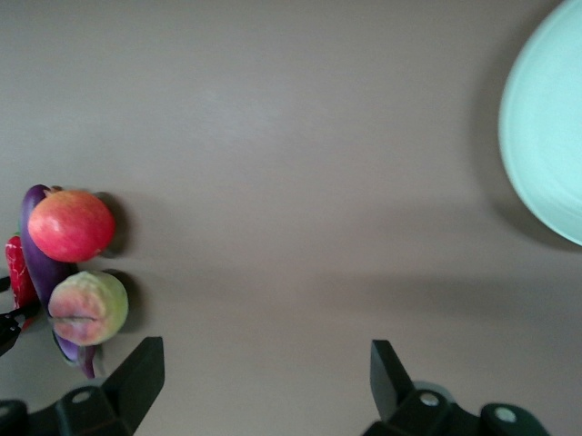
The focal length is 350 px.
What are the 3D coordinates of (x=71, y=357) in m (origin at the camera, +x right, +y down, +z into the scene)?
(-0.263, 0.164, 0.413)

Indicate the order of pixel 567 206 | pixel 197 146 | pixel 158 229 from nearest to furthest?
pixel 567 206 < pixel 197 146 < pixel 158 229

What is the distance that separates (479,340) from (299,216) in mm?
219

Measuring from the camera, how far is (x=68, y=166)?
0.42 metres

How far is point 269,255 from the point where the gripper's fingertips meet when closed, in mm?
220

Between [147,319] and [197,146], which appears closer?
[197,146]

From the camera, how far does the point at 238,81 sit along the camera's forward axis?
0.36 m

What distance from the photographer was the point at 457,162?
0.33m

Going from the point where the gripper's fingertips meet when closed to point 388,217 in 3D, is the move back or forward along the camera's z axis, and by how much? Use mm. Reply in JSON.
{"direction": "forward", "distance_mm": 184}

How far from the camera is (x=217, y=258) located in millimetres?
396

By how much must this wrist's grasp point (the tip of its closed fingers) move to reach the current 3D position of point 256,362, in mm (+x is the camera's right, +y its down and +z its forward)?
(-32, 107, 244)

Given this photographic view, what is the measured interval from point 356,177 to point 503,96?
0.480ft

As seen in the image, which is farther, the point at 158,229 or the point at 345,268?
the point at 158,229

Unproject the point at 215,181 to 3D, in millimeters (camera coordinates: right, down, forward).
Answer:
(-84, -41, 381)

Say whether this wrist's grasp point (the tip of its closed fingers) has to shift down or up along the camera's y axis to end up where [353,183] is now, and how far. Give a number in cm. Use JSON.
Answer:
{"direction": "up", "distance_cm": 9.6}

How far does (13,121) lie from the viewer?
426mm

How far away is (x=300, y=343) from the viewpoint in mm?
392

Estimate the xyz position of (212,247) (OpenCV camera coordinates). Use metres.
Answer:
(-0.091, 0.032, 0.395)

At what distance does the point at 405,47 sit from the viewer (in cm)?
31.9

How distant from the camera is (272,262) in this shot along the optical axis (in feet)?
1.26

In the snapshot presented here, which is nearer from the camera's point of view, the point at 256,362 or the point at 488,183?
the point at 488,183

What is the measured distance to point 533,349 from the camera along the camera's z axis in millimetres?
339

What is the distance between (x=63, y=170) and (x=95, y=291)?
6.14 inches

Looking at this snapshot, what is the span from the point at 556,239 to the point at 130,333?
18.89 inches

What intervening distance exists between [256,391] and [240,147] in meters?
0.28

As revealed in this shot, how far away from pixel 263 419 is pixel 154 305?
0.19 m

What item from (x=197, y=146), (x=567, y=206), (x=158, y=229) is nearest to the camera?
(x=567, y=206)
